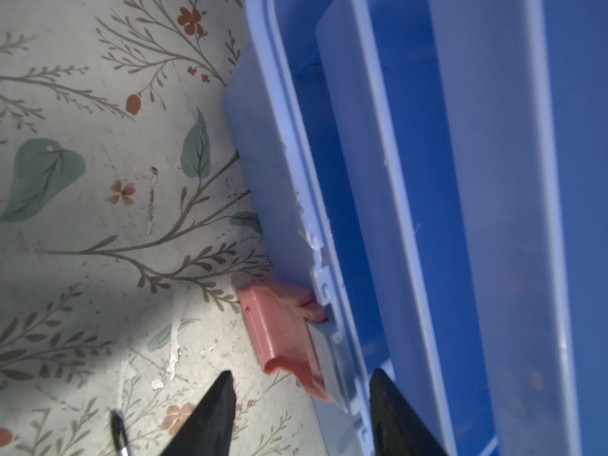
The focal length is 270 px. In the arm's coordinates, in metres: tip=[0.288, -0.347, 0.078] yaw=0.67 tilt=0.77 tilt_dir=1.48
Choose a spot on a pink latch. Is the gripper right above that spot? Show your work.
Pink latch: pixel (272, 323)
Where the gripper would land: (233, 338)
Error right in the picture ≈ 0.015 m
Error up in the picture ≈ 0.009 m
Picture right, in the arm's axes = (cos(yaw), sin(yaw)) = (cos(0.67), sin(0.67)) = (0.784, 0.621)
Picture up, in the arm's axes = (-sin(yaw), cos(yaw)) = (-0.621, 0.784)
Move = error right * picture right + error up * picture up = 0.015 * (0.784, 0.621) + 0.009 * (-0.621, 0.784) = (0.006, 0.016) m
New position = tip + move = (0.288, -0.347) + (0.006, 0.016) = (0.294, -0.331) m
Distance to move = sqrt(0.006^2 + 0.016^2) = 0.017 m
Lined up (within 0.02 m)? 0.017 < 0.02, so yes
